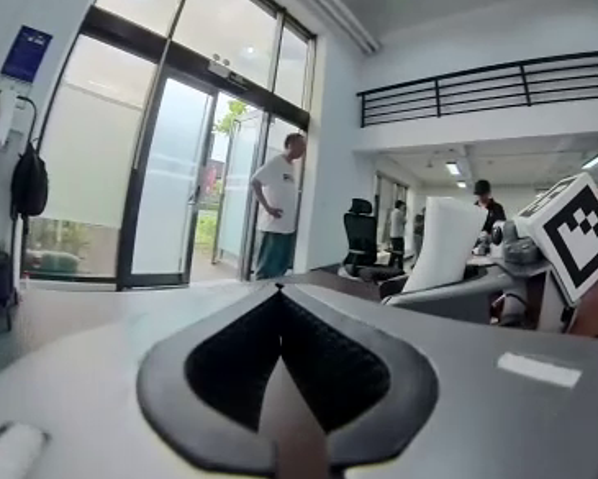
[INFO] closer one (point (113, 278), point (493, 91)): point (113, 278)
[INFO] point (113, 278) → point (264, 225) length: 1.62 m
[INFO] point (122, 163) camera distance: 1.99 m
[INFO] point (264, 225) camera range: 2.26 m
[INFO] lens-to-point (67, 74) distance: 1.35 m
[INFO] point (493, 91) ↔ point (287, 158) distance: 3.72 m
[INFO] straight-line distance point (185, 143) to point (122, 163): 0.73 m
